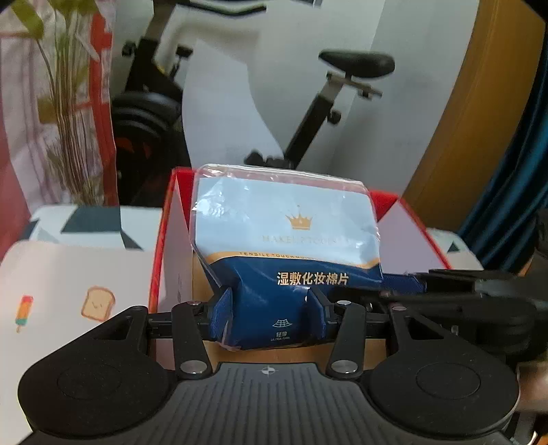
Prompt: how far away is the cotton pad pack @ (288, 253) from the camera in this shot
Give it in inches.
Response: 7.0 inches.

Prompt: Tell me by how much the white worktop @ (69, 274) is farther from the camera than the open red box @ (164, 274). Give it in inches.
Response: 3.3 inches.

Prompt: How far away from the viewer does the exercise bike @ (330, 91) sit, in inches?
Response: 28.5 inches.

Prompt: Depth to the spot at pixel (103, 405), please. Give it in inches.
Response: 1.5 inches.

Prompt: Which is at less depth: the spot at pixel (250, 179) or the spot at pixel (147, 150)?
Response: The spot at pixel (250, 179).

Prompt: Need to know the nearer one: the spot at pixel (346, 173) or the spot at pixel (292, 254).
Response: The spot at pixel (292, 254).

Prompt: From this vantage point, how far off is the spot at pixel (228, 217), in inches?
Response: 7.3 inches.

